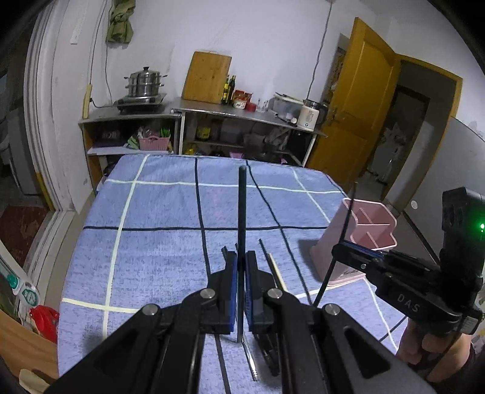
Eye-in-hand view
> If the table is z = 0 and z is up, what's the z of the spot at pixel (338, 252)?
155 millimeters
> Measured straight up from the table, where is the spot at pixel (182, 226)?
0 millimeters
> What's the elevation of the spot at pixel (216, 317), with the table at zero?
190 millimeters
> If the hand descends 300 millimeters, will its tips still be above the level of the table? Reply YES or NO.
NO
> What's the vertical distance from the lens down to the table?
271 millimeters
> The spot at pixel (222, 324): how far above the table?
191 millimeters
